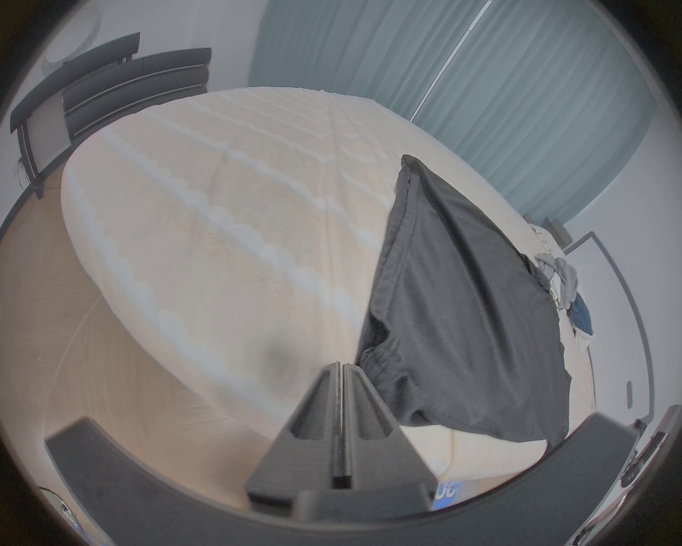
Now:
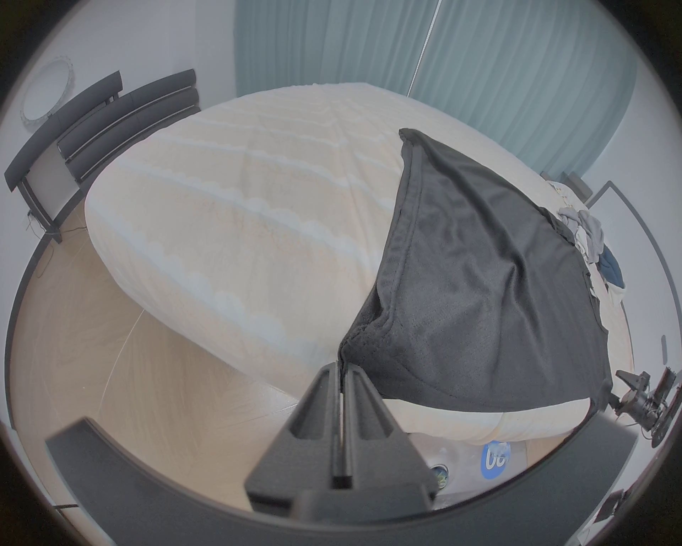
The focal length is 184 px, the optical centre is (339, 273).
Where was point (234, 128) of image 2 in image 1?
[225, 121]
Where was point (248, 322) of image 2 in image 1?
[189, 349]
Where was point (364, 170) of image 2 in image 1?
[345, 193]
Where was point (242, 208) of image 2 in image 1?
[204, 217]
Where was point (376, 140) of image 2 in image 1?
[367, 161]
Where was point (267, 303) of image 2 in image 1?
[211, 332]
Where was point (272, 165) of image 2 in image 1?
[250, 171]
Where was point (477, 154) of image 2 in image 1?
[466, 189]
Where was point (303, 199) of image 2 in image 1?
[272, 217]
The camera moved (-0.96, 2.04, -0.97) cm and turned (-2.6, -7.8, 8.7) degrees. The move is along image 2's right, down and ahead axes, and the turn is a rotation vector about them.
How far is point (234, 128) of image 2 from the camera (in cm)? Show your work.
Match in image 1: (225, 121)
Lens distortion: too large to triangulate
Depth by eye ~ 22.1 cm
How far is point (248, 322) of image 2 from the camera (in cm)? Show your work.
Match in image 1: (189, 349)
Lens distortion: too large to triangulate
Depth by eye ~ 10.5 cm
